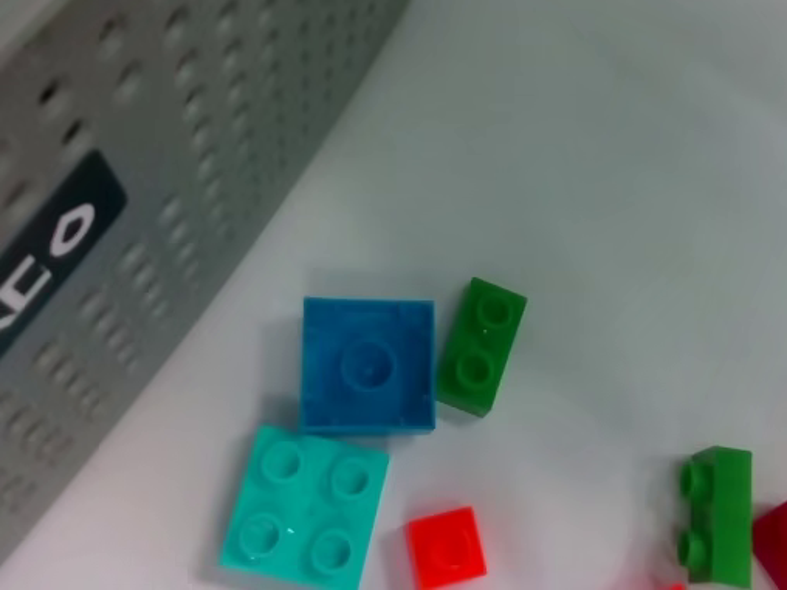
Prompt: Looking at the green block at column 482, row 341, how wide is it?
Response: Somewhere near 1.6 centimetres.

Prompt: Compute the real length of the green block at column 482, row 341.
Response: I'd say 3.3 centimetres.

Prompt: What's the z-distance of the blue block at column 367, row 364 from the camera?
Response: Looks like 22.4 centimetres.

